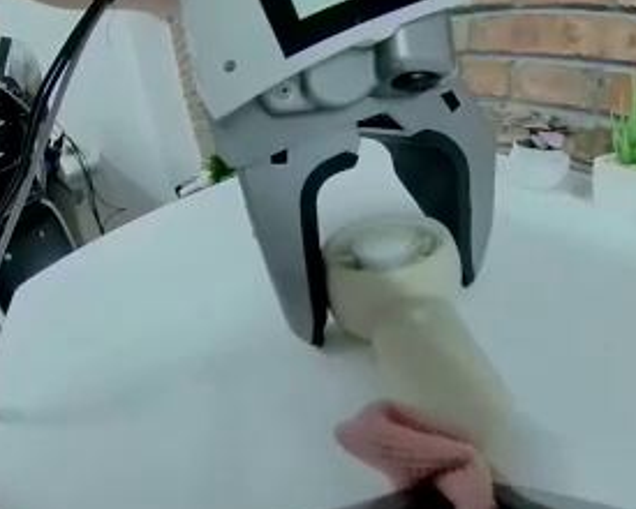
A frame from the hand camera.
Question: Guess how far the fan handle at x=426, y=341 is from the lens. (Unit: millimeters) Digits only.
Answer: 121

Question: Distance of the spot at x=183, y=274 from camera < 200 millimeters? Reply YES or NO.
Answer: NO.

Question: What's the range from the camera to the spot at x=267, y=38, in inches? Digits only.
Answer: 3.9

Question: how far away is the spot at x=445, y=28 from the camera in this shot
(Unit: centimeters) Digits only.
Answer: 11.0

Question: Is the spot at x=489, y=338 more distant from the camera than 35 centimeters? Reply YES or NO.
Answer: NO.

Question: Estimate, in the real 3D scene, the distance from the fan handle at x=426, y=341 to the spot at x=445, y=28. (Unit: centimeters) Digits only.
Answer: 11.3

